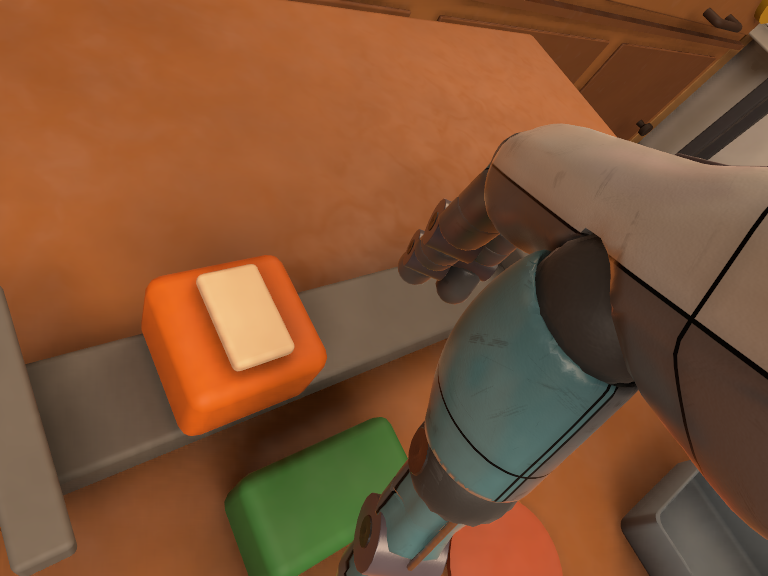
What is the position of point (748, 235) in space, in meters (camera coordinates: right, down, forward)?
(0.052, -0.007, 0.070)

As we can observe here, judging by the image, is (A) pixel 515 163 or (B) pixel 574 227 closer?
(B) pixel 574 227

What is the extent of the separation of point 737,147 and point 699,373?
9.941 ft

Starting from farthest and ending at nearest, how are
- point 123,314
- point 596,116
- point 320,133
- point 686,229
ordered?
point 596,116
point 320,133
point 123,314
point 686,229

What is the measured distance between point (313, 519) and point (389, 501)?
0.336 ft

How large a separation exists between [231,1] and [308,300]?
0.37 meters

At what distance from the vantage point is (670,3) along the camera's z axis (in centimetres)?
137.7

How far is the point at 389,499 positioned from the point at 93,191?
292mm

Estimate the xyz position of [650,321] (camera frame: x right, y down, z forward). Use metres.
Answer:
(0.042, 0.005, 0.077)

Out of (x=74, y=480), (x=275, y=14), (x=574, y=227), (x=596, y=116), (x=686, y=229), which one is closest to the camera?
(x=686, y=229)

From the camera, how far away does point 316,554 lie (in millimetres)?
222

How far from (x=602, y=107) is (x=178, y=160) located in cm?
177.7

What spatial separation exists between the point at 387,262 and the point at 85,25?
31.0 centimetres

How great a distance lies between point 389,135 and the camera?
49.8 cm

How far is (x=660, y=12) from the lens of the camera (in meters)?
1.39

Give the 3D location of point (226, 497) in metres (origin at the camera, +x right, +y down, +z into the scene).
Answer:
(-0.082, 0.109, 0.254)

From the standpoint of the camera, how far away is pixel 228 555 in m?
0.25

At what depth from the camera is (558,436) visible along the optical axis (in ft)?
0.33

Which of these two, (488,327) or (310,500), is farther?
(310,500)

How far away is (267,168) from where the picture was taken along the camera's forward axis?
40.1 cm

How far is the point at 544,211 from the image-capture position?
0.367 ft

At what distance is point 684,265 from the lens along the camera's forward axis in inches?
2.97

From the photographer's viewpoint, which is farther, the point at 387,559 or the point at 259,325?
the point at 259,325
